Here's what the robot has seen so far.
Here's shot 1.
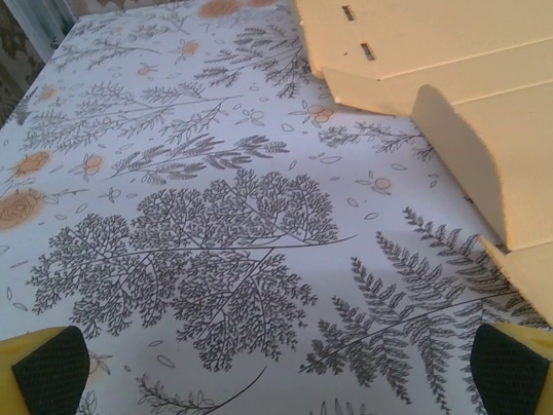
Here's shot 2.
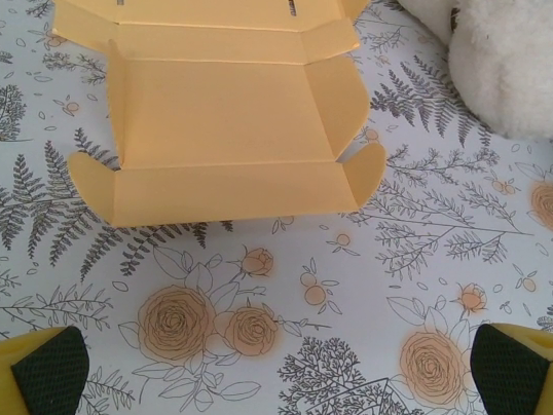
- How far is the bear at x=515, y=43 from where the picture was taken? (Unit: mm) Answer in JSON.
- {"answer_mm": 267}
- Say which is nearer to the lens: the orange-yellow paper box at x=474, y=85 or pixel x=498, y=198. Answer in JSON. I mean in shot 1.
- {"answer": "pixel x=498, y=198"}
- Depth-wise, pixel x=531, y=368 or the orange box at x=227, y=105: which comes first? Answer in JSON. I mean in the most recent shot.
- {"answer": "pixel x=531, y=368"}
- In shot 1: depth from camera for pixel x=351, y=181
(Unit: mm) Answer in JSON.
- {"answer_mm": 210}
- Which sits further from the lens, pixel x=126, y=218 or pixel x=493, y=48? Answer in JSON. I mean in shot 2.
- {"answer": "pixel x=493, y=48"}
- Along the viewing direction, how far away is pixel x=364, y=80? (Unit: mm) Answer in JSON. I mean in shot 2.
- {"answer_mm": 332}
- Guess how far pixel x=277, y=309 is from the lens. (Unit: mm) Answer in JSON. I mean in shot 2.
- {"answer_mm": 229}
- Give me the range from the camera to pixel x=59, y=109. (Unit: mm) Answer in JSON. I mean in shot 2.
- {"answer_mm": 260}
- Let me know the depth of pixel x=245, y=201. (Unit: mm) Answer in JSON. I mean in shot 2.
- {"answer_mm": 243}
